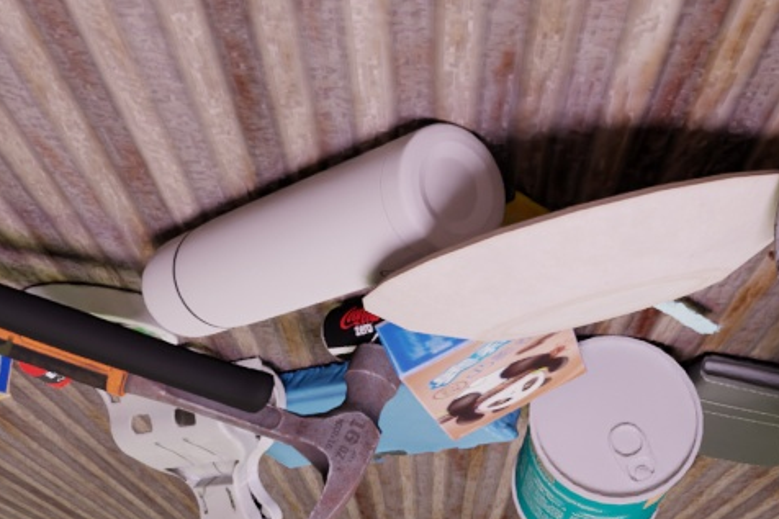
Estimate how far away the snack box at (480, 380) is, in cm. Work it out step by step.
Opposite edges: (386, 353), (582, 361)
True size parallel to the image plane ≈ 10.3 cm
Size in pixels = √((582 − 386)² + (361 − 353)²) = 196 px
Focal length ≈ 1500 px
Distance from the camera = focal length × true size ÷ size in pixels = 1500 × 10.3 ÷ 196 = 78.8 cm
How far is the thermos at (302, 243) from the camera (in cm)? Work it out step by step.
Opposite edges: (149, 312), (496, 161)
True size parallel to the image plane ≈ 16.7 cm
Size in pixels = √((496 − 149)² + (312 − 161)²) = 378 px
Distance from the camera = focal length × true size ÷ size in pixels = 1500 × 16.7 ÷ 378 = 66.3 cm
